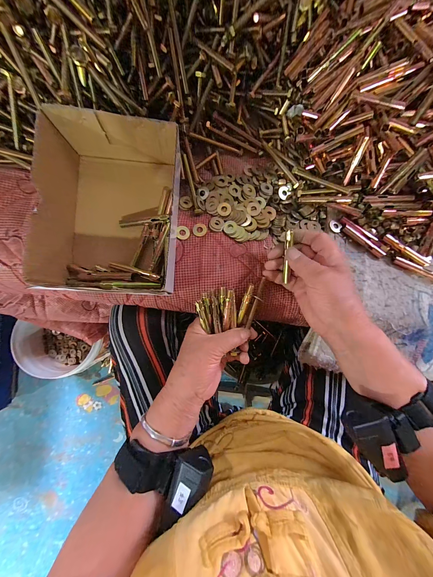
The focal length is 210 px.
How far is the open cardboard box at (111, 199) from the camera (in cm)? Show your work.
Edges: (99, 110), (99, 293)
Actual size ≈ 21.2 cm
Apparent size = 293 - 110 = 183 px
Depth = focal length · actual size / apparent size = 210 · 21.2 / 183 = 24.3 cm
